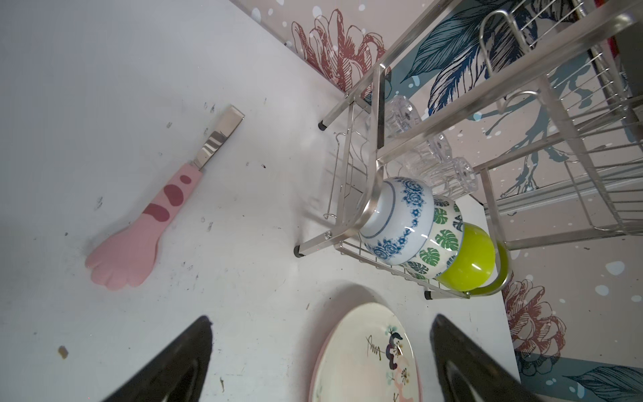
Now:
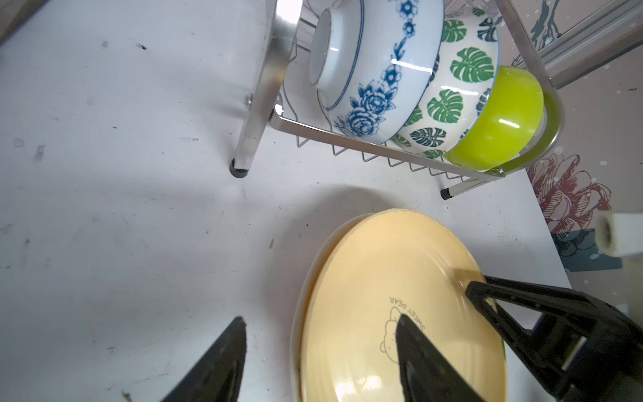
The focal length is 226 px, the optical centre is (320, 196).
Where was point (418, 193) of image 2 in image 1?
[408, 291]
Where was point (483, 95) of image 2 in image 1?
[451, 258]
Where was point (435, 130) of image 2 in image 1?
[422, 265]
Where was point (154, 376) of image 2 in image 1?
[235, 374]
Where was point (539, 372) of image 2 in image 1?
out of view
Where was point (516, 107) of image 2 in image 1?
[477, 259]
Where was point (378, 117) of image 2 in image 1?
[390, 254]
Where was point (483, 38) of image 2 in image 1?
[455, 227]
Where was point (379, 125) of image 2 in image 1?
[390, 258]
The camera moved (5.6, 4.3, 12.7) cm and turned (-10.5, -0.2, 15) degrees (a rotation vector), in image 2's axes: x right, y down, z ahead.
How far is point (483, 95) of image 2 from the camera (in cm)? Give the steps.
Same point in image 1: (451, 258)
Lens distortion: small, but non-square pixels can throw off triangulation
Depth ≈ 16.2 cm
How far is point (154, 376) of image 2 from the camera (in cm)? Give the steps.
Same point in image 1: (235, 374)
Lens distortion: small, but non-square pixels can throw off triangulation
Depth ≈ 13.7 cm
